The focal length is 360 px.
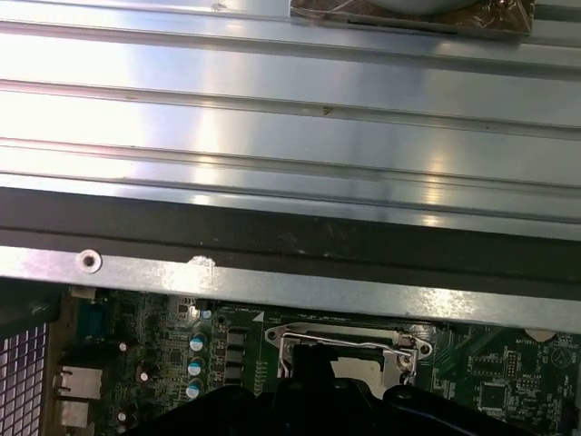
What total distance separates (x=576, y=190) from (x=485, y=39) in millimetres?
120

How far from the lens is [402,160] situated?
0.812 ft

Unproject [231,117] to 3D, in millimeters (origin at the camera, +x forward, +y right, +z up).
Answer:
(250, -40, 74)

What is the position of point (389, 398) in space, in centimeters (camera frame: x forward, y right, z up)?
(11.3, 3.2, -5.5)

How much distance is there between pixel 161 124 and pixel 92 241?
0.19m

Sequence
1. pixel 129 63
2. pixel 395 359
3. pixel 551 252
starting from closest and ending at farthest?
1. pixel 551 252
2. pixel 395 359
3. pixel 129 63

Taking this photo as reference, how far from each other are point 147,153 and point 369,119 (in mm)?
156

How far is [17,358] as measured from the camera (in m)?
0.17

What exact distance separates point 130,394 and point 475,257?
232 mm

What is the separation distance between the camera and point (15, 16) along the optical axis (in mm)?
236

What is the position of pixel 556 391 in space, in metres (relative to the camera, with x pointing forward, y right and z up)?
(0.223, 0.167, -0.105)

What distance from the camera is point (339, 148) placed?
0.25 meters

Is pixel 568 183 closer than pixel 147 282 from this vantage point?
No

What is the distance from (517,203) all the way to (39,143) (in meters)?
0.33

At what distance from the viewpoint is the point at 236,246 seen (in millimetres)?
72

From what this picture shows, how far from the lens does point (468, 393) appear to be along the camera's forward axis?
22.4 centimetres

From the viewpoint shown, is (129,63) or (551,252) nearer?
(551,252)

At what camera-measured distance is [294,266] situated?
72mm

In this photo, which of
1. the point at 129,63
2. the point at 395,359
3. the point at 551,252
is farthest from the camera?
the point at 129,63

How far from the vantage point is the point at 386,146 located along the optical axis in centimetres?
24.8

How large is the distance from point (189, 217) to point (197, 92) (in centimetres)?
20.2

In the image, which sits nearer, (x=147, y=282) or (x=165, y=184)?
(x=147, y=282)

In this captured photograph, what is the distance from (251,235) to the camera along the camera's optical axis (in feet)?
0.23
